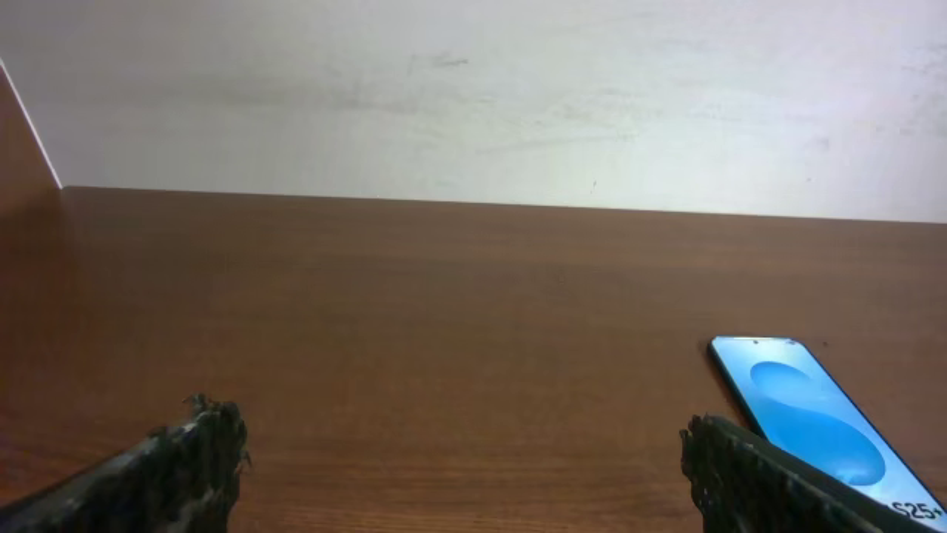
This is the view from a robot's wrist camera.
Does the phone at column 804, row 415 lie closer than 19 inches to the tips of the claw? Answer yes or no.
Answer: Yes.
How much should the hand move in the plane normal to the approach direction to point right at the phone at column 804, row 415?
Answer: Right: 8.7 inches, down: 6.2 inches.
